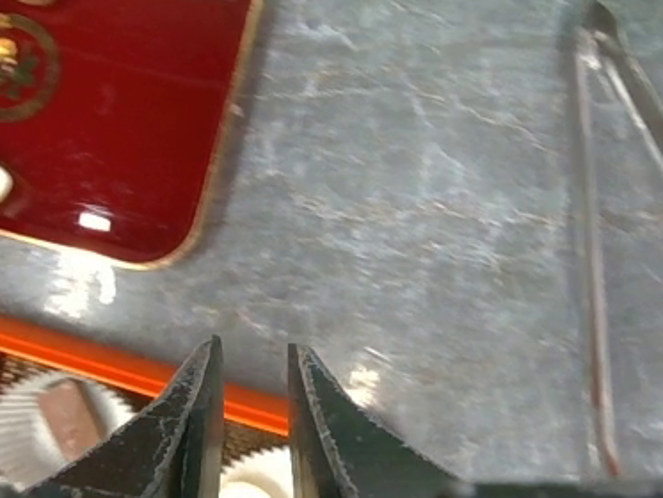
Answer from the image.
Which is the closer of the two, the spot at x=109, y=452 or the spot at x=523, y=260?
The spot at x=109, y=452.

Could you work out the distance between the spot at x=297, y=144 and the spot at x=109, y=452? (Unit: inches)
10.8 in.

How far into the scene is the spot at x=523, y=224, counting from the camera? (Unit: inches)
14.0 in.

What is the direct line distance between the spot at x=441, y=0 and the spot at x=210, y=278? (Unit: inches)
7.1 in.

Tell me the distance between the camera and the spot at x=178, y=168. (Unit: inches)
13.5 in.

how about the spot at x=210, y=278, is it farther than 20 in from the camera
No.

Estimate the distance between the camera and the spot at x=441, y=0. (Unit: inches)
14.1 in.

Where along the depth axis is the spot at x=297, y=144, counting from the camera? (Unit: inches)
13.8 in.

